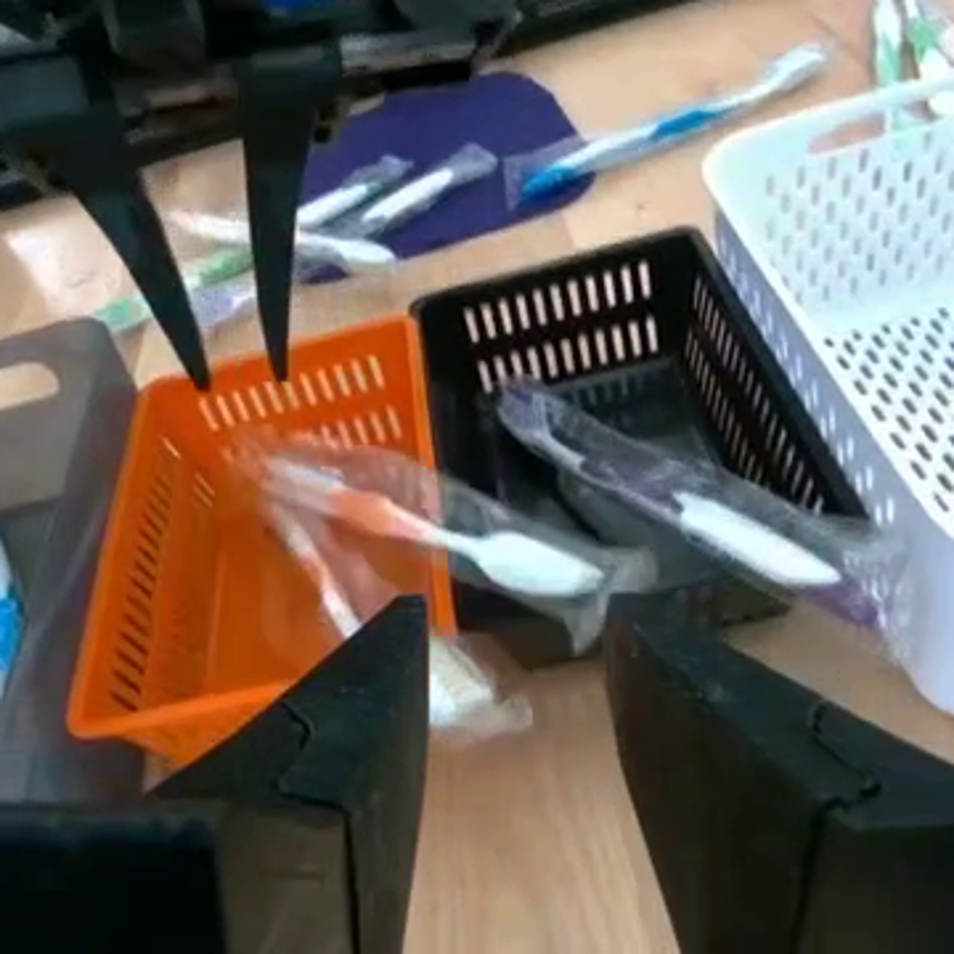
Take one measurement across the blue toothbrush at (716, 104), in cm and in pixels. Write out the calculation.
True size ≈ 18.9 cm
Endpoints: (520, 194), (824, 55)
Apparent size = sqrt((824 - 520)^2 + (194 - 55)^2) = 334 px
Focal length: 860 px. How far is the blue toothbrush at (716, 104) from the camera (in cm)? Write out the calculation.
Distance from the camera = focal length * true size / apparent size = 860 * 18.9 / 334 = 48.7 cm
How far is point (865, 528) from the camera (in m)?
0.205
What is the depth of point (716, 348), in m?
0.301
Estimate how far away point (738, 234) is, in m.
0.262
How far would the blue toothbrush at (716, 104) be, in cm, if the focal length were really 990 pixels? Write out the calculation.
Distance from the camera = focal length * true size / apparent size = 990 * 18.9 / 334 = 56.0 cm
